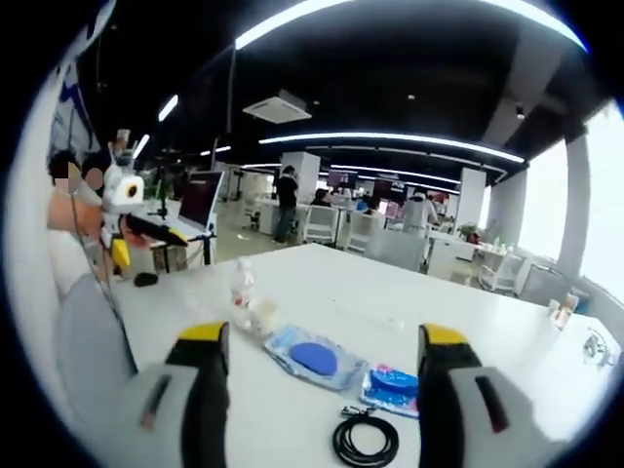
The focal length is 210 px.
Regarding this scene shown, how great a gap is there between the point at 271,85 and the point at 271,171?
3201mm

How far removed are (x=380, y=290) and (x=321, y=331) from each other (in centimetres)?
37.7

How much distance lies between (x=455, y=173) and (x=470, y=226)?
2865 millimetres

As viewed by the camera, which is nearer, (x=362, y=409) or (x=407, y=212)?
(x=362, y=409)

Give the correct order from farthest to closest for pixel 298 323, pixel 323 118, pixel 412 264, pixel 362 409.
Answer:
pixel 323 118, pixel 412 264, pixel 298 323, pixel 362 409

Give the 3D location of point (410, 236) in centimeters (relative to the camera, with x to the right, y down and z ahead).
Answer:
(64.8, 0.0, 137.7)

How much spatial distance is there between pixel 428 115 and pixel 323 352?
3625mm

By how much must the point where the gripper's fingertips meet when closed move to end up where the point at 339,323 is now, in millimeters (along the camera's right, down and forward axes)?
(41, 189, 411)

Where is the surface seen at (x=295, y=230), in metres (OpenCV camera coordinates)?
(-0.524, -0.121, 4.246)

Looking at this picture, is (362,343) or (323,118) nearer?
(362,343)

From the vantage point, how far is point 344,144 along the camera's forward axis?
5150 millimetres

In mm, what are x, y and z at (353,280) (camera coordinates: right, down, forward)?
(139, 189, 859)

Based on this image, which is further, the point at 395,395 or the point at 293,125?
the point at 293,125

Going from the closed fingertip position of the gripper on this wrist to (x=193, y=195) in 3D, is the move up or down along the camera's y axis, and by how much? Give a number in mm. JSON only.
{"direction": "up", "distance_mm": 243}

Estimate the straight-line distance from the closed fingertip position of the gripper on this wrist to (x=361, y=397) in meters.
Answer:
0.290

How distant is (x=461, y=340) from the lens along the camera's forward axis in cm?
7.2

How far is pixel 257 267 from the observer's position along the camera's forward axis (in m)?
0.846

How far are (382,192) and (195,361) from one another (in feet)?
11.848

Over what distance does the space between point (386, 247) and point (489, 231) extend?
16.197 feet

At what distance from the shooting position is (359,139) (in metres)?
4.969

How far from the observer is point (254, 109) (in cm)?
293.5

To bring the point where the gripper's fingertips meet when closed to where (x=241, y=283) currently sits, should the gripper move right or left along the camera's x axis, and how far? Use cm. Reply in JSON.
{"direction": "left", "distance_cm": 19.1}

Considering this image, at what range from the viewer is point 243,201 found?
5.311m

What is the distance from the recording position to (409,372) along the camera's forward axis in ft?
1.142

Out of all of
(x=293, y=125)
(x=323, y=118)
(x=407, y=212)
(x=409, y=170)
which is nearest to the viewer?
(x=407, y=212)

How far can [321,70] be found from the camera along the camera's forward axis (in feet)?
6.770

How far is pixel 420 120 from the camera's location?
113.26 inches
